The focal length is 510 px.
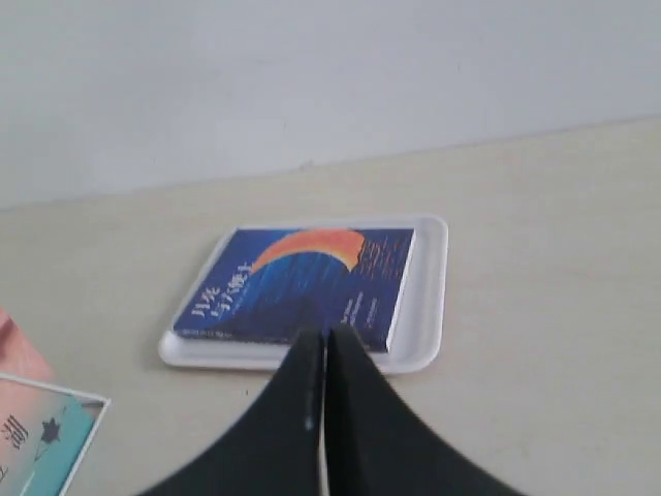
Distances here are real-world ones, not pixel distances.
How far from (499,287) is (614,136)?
0.26 m

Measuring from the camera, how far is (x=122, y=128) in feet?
2.32

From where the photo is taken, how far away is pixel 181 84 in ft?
2.13

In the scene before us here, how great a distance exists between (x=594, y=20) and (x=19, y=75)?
69.9cm

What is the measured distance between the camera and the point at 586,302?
0.40 metres

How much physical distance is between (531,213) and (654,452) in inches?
9.80

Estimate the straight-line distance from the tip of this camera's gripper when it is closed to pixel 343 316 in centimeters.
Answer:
32.2

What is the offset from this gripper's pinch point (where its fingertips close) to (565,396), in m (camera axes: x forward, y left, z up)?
(0.228, -0.161, -0.082)

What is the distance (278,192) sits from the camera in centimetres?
66.6

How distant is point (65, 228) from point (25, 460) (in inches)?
17.47

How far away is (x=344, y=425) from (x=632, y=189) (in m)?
0.51

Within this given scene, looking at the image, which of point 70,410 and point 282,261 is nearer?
point 70,410

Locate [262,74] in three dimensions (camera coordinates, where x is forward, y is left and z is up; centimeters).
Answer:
(62.2, 8.1, 18.6)

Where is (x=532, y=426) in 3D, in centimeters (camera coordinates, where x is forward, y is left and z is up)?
(33.8, -13.4, -13.1)

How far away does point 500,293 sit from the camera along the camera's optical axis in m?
0.43

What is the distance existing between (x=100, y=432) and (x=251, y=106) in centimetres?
40.6

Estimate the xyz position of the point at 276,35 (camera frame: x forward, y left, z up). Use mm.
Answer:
(588, 61, 221)

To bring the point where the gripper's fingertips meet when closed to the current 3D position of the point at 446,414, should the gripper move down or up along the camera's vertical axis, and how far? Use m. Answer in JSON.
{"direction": "down", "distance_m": 0.100}

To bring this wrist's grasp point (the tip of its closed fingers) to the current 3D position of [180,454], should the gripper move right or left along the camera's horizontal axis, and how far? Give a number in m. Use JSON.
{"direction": "left", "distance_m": 0.113}

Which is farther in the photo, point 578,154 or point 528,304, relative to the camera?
point 578,154

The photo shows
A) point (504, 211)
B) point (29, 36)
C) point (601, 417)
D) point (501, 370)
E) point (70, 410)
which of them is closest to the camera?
point (601, 417)

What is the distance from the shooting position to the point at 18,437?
363 millimetres

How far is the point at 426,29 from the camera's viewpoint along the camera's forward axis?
0.56 metres

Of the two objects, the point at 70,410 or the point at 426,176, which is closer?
the point at 70,410

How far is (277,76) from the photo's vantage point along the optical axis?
62.1 centimetres

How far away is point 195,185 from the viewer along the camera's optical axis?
747mm

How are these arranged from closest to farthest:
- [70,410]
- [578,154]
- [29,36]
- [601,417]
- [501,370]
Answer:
[601,417]
[501,370]
[70,410]
[578,154]
[29,36]
